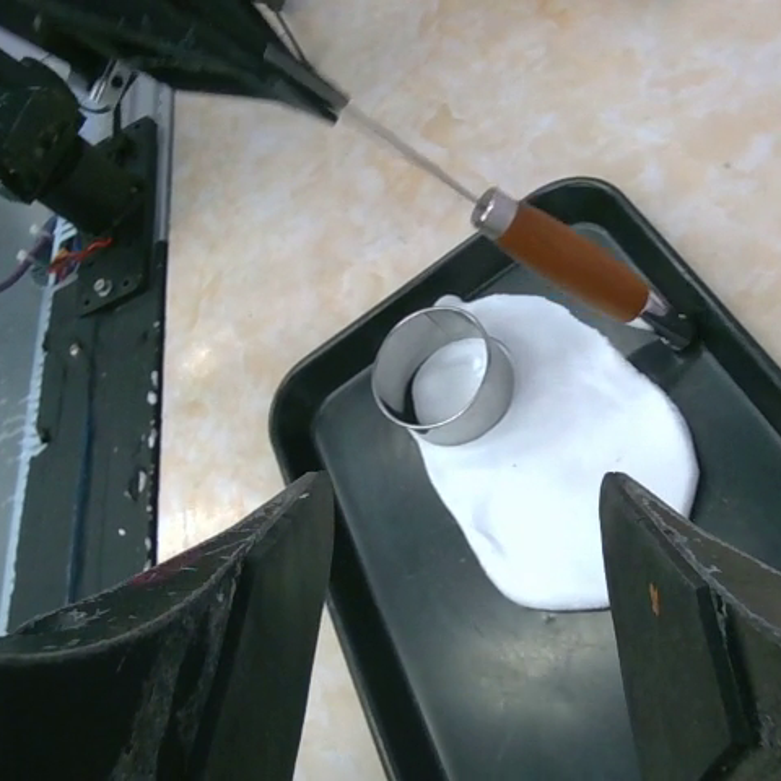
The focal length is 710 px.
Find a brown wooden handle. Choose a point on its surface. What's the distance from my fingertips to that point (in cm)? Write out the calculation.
Where the fingertips would meet: at (466, 492), depth ≈ 14.9 cm
Brown wooden handle: at (544, 244), depth ≈ 27.7 cm
Forward = object depth − fingertip depth = 27.7 − 14.9 = 12.8 cm
Right of the fingertips ≈ 2.7 cm
Down from the fingertips ≈ -8.0 cm
Total distance = √(forward² + right² + down²) = √(12.8² + 2.7² + (-8.0)²) = 15.3 cm
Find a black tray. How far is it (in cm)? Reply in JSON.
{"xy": [487, 676], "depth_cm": 32.9}
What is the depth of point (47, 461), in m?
0.507
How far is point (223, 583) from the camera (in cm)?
8.8
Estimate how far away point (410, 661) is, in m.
0.347
